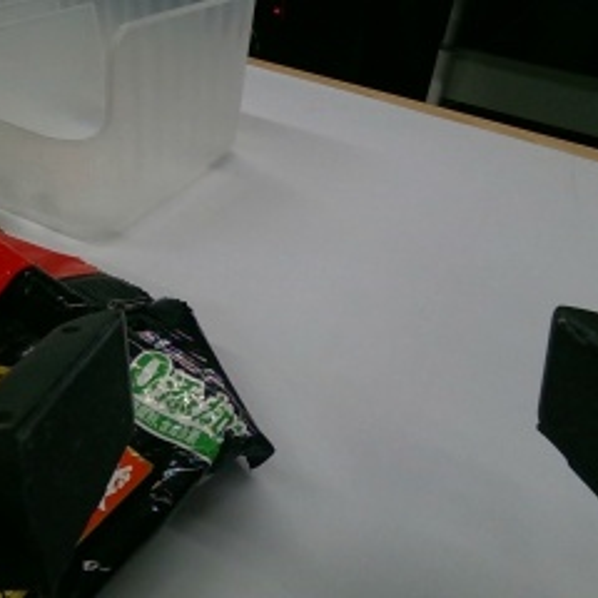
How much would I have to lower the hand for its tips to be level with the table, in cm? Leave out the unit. 7.6
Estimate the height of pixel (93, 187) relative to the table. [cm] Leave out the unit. 3.1
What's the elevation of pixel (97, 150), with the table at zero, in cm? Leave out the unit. 4.9
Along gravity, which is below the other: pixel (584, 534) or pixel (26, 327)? pixel (584, 534)
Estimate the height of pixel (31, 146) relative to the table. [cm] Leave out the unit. 4.6
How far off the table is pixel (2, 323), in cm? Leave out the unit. 2.8
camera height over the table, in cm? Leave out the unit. 15.4
